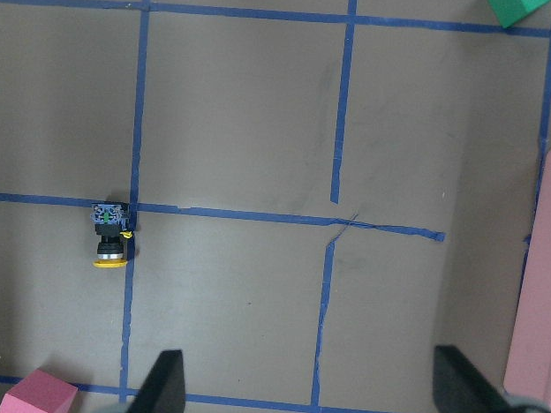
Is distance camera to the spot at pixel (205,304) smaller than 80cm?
yes
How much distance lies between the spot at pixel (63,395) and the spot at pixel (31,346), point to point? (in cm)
Roughly 8cm in a straight line.
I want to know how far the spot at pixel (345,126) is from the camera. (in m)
0.48m or so.
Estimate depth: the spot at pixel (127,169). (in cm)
50cm, roughly.
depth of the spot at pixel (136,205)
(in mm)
It's roughly 499mm from the lens.
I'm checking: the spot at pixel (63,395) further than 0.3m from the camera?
yes
